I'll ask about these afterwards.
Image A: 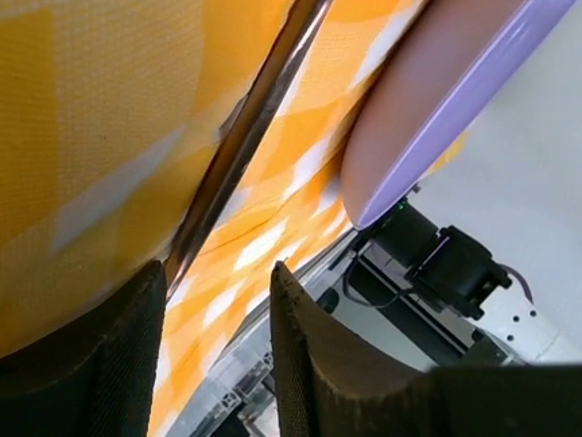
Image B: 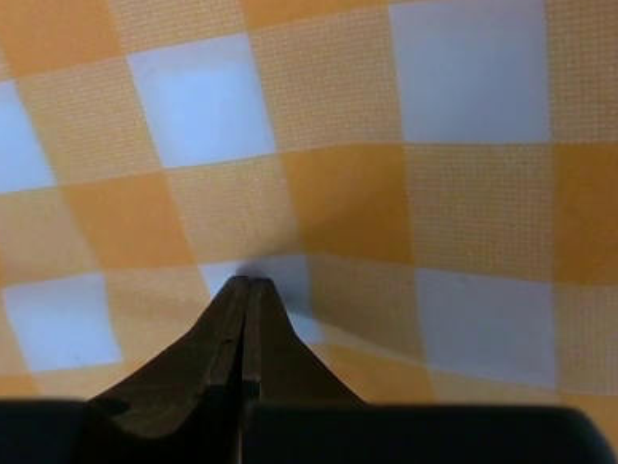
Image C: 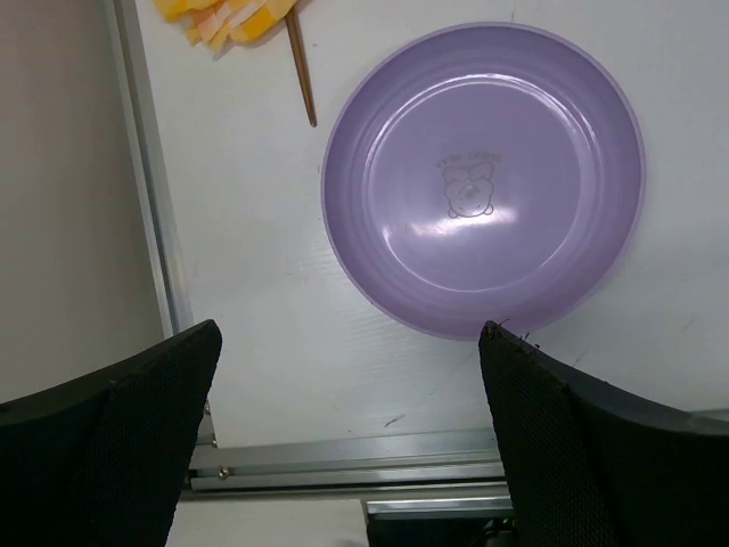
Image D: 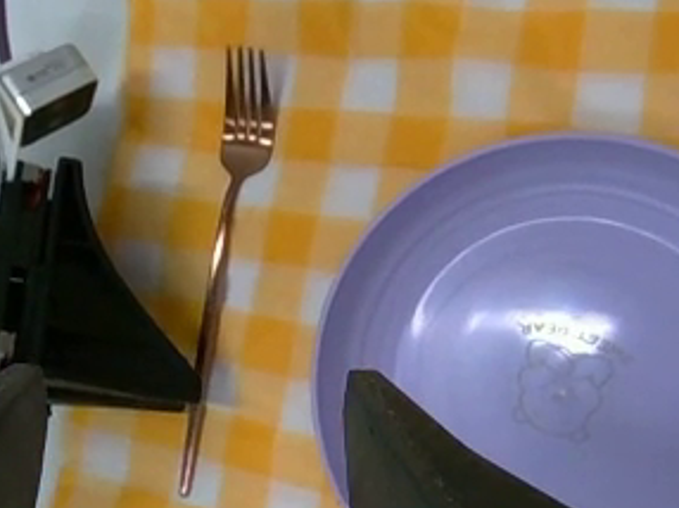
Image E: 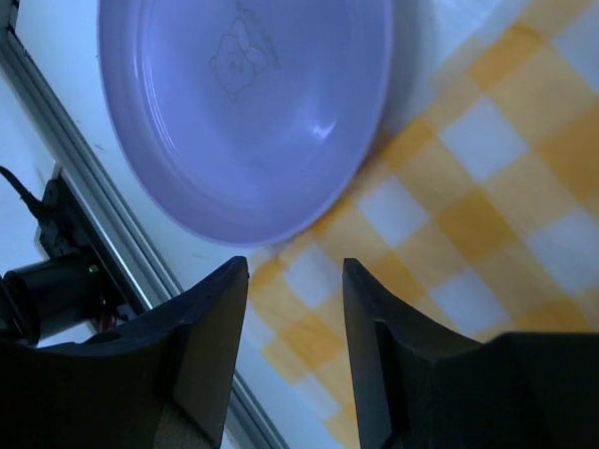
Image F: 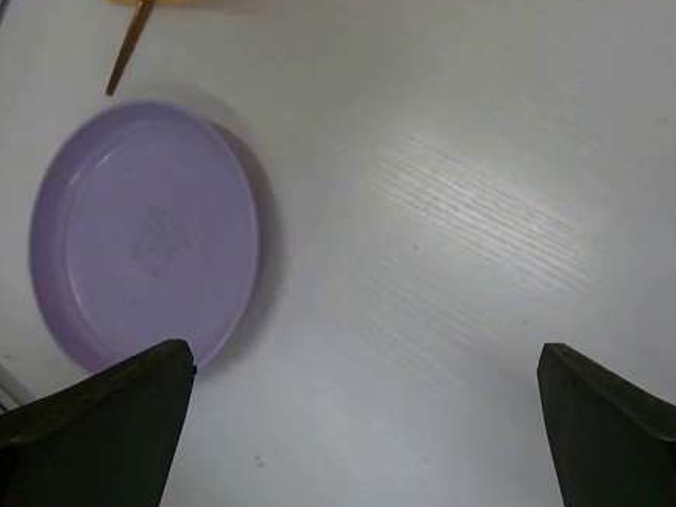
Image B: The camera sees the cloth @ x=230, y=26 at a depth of 0.114 m.
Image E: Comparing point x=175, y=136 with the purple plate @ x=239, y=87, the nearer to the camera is the purple plate @ x=239, y=87.
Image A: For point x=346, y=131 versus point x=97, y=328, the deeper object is point x=346, y=131.
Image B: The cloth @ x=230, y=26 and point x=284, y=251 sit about 0.049 m from each other.
